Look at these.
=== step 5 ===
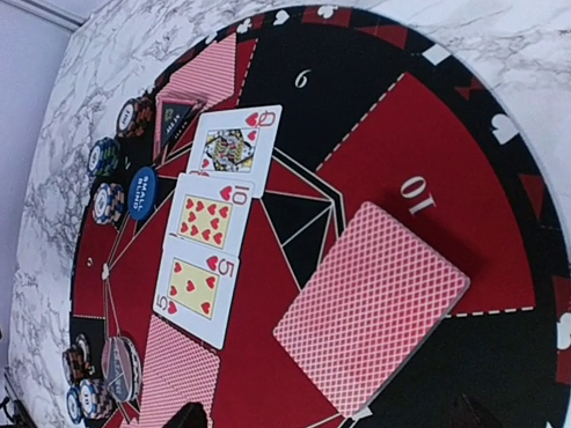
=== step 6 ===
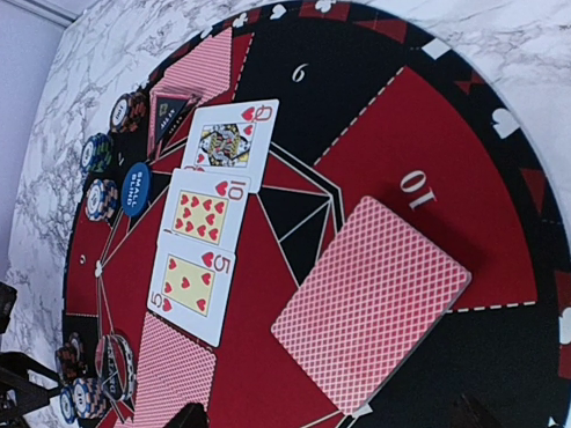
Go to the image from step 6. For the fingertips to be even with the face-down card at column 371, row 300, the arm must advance 8.4cm.
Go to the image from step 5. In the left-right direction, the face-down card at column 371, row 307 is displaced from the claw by 2.0cm right.
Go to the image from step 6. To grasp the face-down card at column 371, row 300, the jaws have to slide right.
